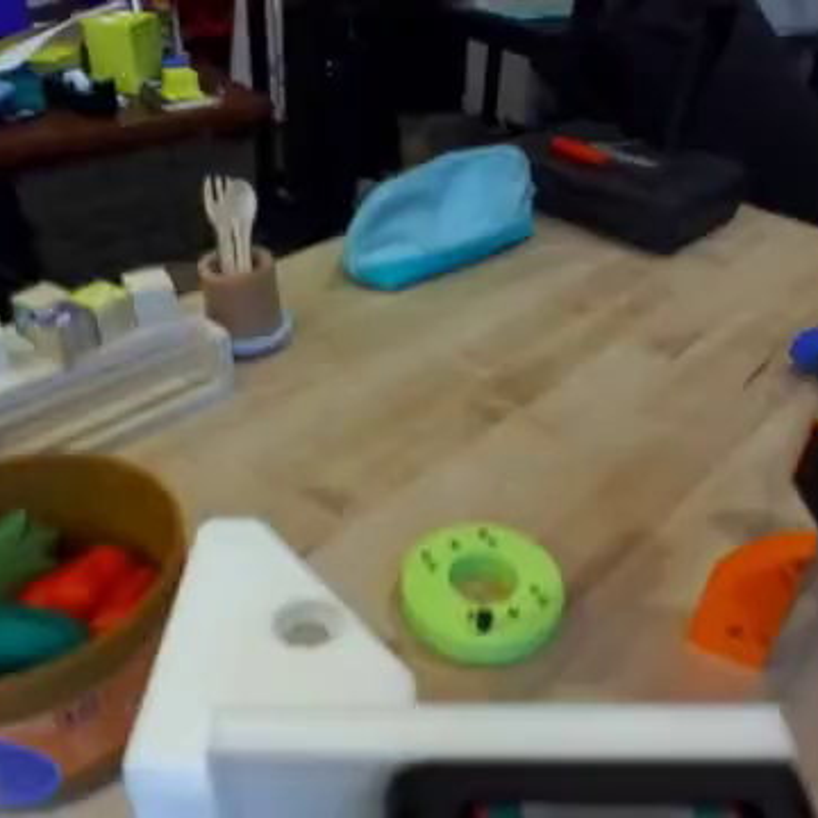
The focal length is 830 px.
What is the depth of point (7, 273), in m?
1.48
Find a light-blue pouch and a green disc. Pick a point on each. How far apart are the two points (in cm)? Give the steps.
Light-blue pouch: at (444, 216), depth ≈ 77.2 cm
Green disc: at (478, 576), depth ≈ 46.7 cm
Offset in the image plane ≈ 27.7 cm
Depth offset = 77.2 - 46.7 = 30.5 cm
Total distance = √(offset in the image plane² + depth offset²) = √(27.7² + 30.5²) = 41.2 cm
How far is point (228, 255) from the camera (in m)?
0.65
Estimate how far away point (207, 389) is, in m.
0.60
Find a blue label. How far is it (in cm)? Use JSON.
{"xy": [3, 775], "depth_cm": 32.7}
